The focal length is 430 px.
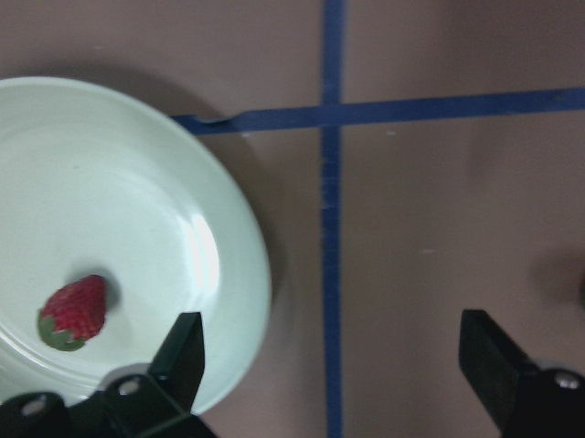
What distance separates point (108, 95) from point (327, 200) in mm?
108

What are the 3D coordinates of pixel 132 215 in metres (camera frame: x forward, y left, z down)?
(0.215, 0.084, -0.001)

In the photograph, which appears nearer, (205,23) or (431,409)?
(205,23)

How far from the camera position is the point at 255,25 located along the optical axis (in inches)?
7.30

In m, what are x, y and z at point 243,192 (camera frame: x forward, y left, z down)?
(0.214, 0.028, -0.013)

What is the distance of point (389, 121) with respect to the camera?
198 millimetres

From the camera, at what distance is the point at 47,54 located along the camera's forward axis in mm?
195

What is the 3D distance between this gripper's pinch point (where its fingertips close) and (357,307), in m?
0.080

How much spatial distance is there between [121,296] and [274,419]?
0.123 m

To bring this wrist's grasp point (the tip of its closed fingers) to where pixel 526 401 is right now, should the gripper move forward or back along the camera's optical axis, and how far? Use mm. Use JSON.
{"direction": "back", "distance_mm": 66}

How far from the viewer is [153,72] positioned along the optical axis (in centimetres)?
19.5

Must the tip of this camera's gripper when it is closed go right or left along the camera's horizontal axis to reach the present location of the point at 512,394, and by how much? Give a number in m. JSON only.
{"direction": "right", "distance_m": 0.042}

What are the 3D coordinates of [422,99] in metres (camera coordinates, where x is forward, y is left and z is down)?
(0.193, -0.056, -0.053)

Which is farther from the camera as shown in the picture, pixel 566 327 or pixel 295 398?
pixel 295 398

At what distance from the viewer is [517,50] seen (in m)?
0.183

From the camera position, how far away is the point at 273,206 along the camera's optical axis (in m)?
0.216

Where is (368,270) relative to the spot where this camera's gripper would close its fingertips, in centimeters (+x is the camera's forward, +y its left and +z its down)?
(6.8, -2.5, -1.0)

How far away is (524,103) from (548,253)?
0.258 feet

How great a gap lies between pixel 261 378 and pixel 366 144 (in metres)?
0.153

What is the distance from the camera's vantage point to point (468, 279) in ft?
0.740

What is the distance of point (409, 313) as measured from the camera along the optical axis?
0.235m

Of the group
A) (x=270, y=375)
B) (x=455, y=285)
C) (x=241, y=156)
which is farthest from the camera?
(x=270, y=375)

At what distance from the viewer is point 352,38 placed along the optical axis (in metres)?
0.185

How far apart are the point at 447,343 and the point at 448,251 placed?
2.30 inches

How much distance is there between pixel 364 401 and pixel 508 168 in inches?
6.26

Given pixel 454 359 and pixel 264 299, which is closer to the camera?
pixel 264 299

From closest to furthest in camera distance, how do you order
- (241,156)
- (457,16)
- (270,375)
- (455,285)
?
(457,16)
(241,156)
(455,285)
(270,375)
